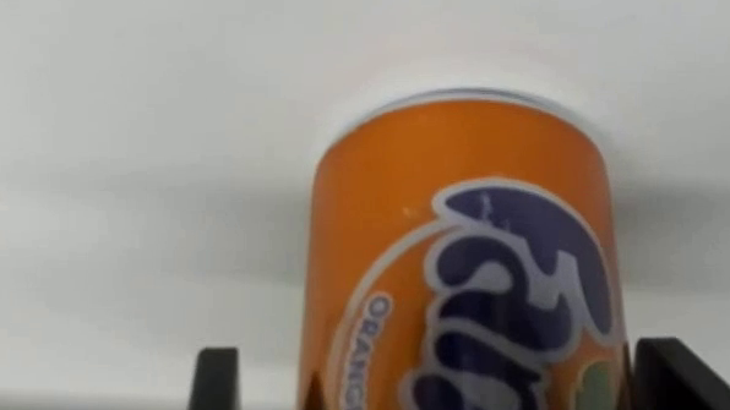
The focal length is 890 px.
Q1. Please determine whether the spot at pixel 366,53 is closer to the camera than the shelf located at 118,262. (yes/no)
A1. yes

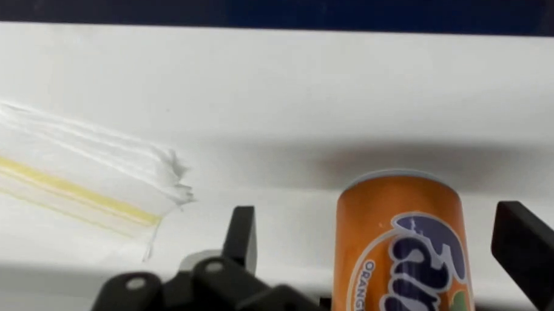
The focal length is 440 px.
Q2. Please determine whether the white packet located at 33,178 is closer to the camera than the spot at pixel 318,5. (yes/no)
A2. no

